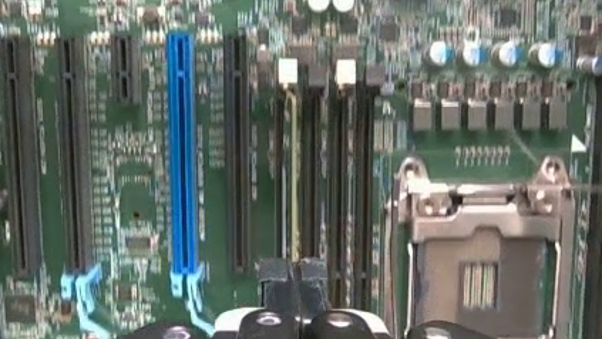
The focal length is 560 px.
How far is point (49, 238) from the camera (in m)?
0.220
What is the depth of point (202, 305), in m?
0.223
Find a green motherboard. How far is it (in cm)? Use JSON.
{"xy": [131, 10], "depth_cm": 21.2}
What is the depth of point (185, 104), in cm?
21.0
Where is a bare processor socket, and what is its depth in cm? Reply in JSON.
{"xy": [476, 267], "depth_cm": 22.2}
